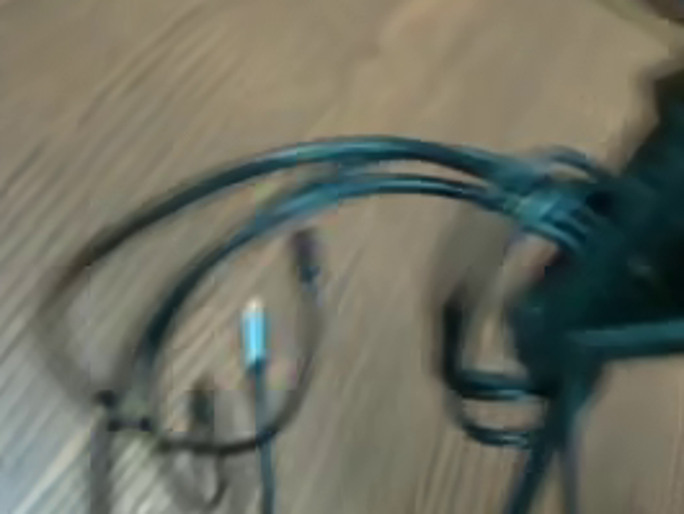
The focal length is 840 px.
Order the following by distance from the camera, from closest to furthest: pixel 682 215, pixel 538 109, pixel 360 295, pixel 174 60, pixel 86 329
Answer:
1. pixel 682 215
2. pixel 86 329
3. pixel 360 295
4. pixel 174 60
5. pixel 538 109

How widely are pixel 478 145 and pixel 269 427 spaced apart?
0.290 metres

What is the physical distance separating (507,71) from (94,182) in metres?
0.364

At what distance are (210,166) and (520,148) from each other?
0.822 ft

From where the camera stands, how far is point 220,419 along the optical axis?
1.459ft

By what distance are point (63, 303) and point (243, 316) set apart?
3.75 inches

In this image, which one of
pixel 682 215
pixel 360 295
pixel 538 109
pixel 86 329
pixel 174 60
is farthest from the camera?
pixel 538 109

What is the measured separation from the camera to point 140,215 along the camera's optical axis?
499mm

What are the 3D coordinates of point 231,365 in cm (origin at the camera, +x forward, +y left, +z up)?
(46.4, 5.9, -5.9)

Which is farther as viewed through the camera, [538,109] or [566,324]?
[538,109]

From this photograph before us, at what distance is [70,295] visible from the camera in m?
0.458

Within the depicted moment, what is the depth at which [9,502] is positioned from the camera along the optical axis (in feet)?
1.283

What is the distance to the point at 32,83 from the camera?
0.527m

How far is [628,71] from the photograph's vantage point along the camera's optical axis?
2.516 ft

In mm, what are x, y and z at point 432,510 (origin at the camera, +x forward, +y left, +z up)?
(453, -50, -136)

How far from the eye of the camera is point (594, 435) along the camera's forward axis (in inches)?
20.33

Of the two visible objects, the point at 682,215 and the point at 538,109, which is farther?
the point at 538,109

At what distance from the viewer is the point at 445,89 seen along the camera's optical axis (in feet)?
2.163

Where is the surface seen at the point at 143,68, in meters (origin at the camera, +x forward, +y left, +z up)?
(0.565, 0.129, 0.124)

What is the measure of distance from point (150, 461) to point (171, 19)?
1.052ft

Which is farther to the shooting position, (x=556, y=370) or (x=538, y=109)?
(x=538, y=109)

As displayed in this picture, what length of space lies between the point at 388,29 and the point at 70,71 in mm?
255

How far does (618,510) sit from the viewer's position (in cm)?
49.1
